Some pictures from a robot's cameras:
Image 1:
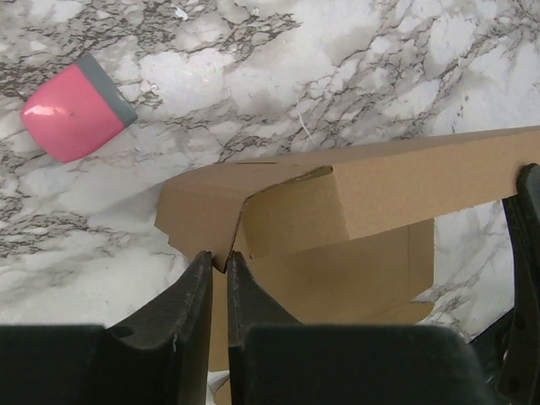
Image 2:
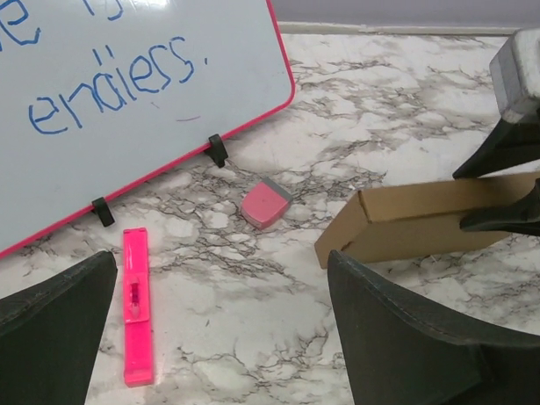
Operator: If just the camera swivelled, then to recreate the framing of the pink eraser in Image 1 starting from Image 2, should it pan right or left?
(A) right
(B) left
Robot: (A) right
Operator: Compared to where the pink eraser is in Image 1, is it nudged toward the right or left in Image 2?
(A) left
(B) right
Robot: (B) right
